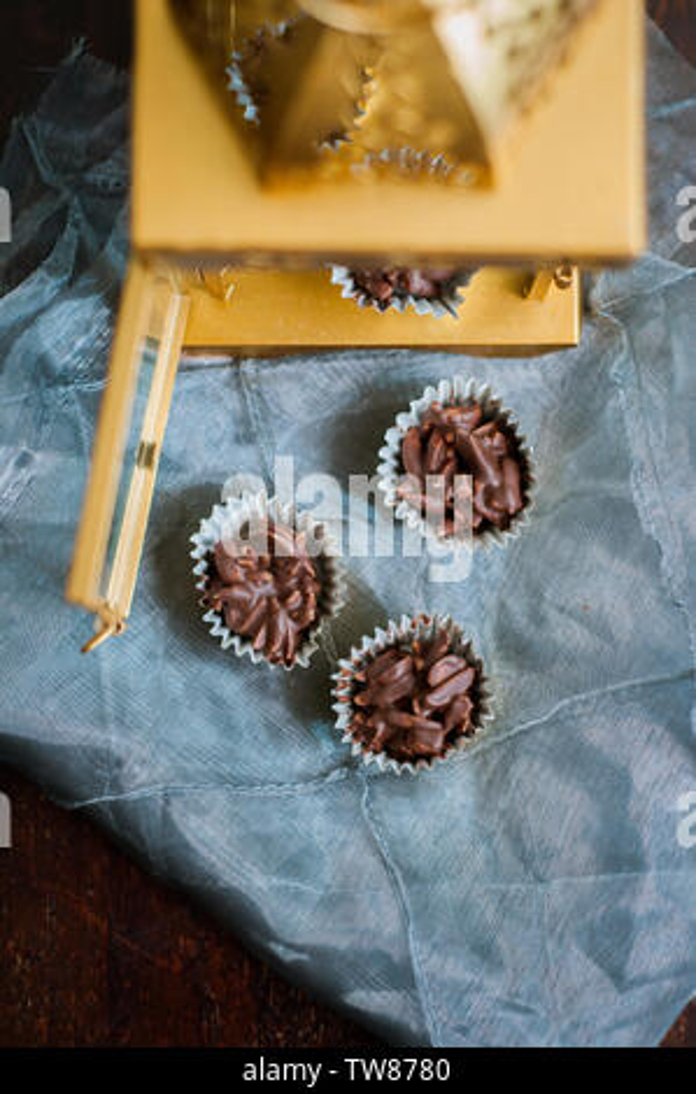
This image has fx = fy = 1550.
Operator: need width of the chocolate cluster candy located at <266, 592>
Robot: Maybe 3.3cm.
Operator: How far away from the viewer does the white paper cupcake liner located at <231, 529> sit?
Robot: The camera is 40.7cm from the white paper cupcake liner located at <231, 529>.
Operator: From this photo, how wide is the white paper cupcake liner located at <231, 529>?
Robot: Close to 4.6cm.
Operator: Can you tell how far the chocolate cluster candy located at <266, 592> is from the camera?
Robot: Close to 40.1cm.
